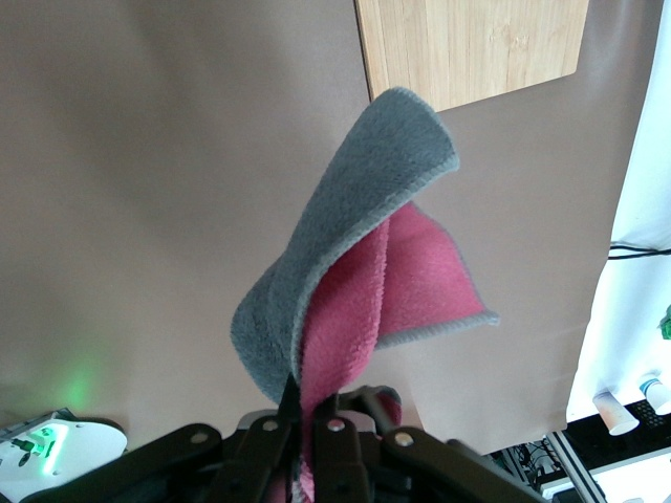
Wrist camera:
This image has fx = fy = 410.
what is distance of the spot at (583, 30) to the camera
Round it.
Roughly 45 centimeters
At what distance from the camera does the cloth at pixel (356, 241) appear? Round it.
Roughly 14 centimeters
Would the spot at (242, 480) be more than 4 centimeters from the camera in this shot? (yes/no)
Yes
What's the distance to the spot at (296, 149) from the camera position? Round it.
Roughly 47 centimeters
